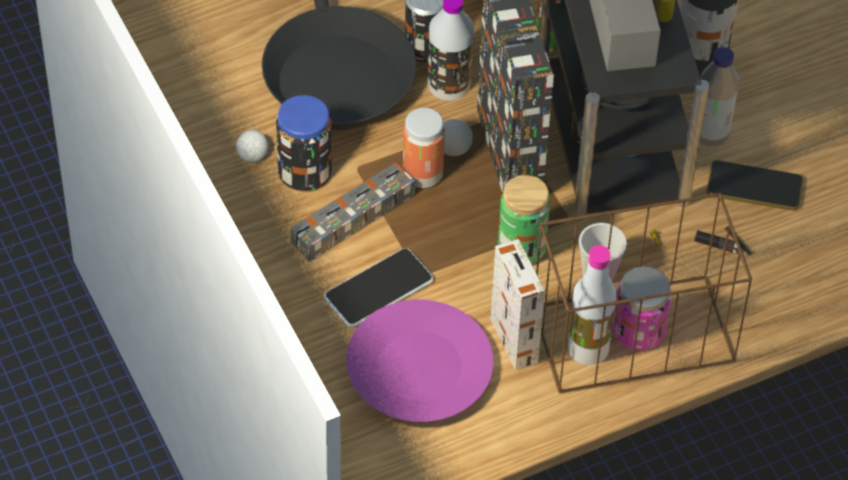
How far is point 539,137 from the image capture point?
3919 mm

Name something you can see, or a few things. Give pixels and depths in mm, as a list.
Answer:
- plate (419, 360): 3858 mm
- jar (524, 214): 3864 mm

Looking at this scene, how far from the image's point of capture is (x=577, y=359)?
386.3 cm

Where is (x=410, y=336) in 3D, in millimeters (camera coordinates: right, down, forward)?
(-20, 141, 3883)

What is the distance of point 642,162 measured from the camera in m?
4.071

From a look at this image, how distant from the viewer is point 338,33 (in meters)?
4.224

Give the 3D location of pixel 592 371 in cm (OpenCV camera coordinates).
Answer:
(24.4, 19.1, 385.8)

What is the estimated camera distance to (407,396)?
382.1 cm

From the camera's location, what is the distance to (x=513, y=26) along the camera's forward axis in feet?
12.666

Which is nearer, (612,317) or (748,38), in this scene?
(612,317)

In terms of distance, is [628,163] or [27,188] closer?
[628,163]

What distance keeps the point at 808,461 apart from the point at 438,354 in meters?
0.984

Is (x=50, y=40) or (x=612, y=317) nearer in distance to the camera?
(x=612, y=317)

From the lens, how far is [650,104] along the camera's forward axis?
13.027 ft

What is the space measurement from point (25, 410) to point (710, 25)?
139.1 cm

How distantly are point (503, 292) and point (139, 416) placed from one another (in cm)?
104.0

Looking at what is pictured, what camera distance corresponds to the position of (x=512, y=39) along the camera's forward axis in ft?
12.617

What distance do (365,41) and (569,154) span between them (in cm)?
39.2
